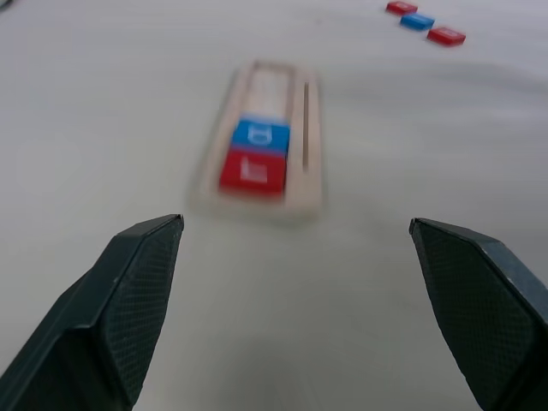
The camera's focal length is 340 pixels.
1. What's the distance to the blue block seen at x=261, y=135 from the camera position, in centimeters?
21.0 cm
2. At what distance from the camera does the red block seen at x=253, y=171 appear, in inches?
7.3 in
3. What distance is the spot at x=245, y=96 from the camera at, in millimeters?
258 mm
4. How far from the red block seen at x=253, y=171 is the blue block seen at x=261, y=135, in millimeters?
34 mm
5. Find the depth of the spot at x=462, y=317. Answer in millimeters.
76 mm
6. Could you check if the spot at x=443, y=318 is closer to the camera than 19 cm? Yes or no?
yes
